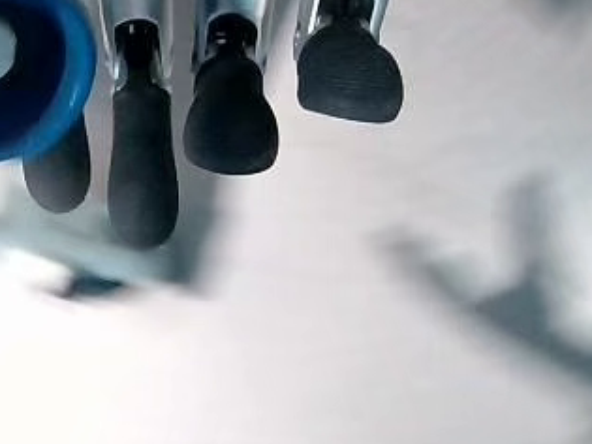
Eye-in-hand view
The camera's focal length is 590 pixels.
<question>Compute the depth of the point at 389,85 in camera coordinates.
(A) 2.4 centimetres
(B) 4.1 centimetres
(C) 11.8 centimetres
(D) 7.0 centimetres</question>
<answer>C</answer>
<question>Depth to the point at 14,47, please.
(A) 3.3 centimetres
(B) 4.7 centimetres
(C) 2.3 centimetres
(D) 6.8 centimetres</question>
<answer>D</answer>
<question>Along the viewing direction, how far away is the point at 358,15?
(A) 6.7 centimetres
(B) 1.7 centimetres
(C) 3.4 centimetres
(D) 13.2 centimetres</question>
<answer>D</answer>
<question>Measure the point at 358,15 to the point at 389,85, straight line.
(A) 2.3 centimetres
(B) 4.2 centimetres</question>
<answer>A</answer>
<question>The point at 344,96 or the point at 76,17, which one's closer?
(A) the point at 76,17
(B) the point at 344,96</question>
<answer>A</answer>
